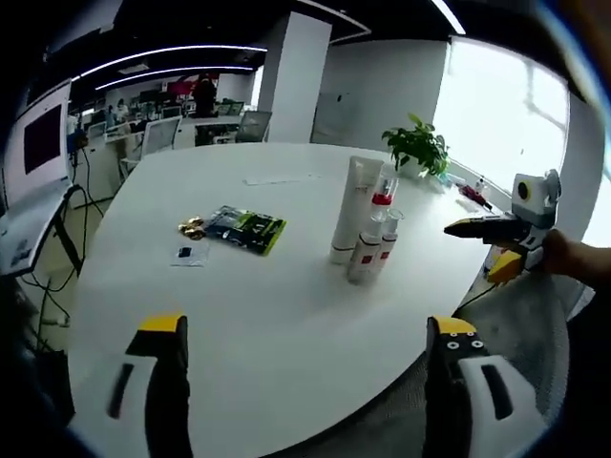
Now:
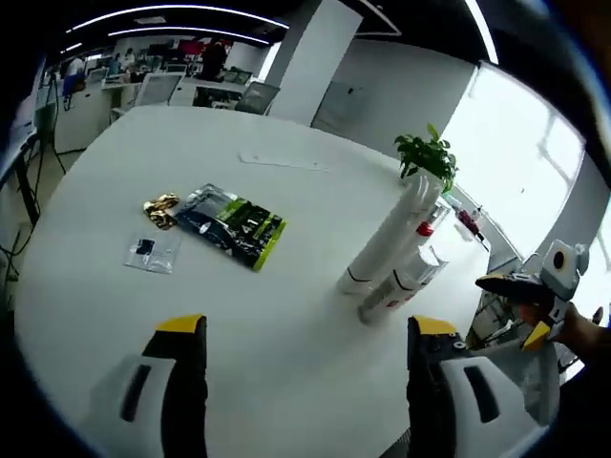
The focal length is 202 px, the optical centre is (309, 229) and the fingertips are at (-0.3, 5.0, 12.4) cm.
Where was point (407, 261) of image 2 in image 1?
[364, 224]
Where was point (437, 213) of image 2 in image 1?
[389, 185]
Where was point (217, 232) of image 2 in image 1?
[235, 236]
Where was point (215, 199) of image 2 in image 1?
[230, 215]
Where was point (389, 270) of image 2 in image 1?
[357, 235]
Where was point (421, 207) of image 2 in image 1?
[363, 182]
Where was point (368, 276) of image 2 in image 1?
[347, 244]
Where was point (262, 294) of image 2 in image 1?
[270, 270]
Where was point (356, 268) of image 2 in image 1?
[336, 240]
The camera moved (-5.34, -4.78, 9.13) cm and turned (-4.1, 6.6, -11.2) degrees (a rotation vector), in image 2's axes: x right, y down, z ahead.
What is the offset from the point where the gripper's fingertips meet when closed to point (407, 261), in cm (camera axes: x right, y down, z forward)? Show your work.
Match in image 1: (364, 224)
Lens distortion: too large to triangulate
Estimated depth: about 19.5 cm
Right of the camera: about 10.5 cm
Down from the camera: about 3.5 cm
From the fingertips = (right, down, depth) - fingertips = (10.5, 3.5, 19.5) - (-0.3, 5.0, 12.4) = (10.8, -1.5, 7.1) cm
Would closing now pinch that exact spot? no
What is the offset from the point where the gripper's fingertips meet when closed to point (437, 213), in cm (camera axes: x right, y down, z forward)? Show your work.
Match in image 1: (389, 185)
Lens distortion: too large to triangulate
Estimated depth: about 21.6 cm
Right of the camera: about 16.2 cm
Down from the camera: about -2.0 cm
From the fingertips = (right, down, depth) - fingertips = (16.2, -2.0, 21.6) - (-0.3, 5.0, 12.4) = (16.5, -7.0, 9.2) cm
Would closing now pinch that exact spot? no
